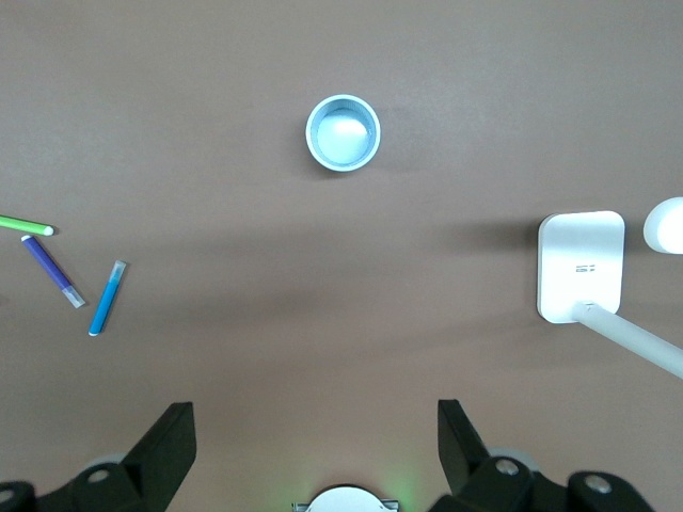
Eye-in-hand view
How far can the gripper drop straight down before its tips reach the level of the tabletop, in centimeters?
46.7

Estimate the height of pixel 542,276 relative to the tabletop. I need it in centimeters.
1.6

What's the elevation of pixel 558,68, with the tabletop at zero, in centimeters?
0.0

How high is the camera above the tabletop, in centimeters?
61.5

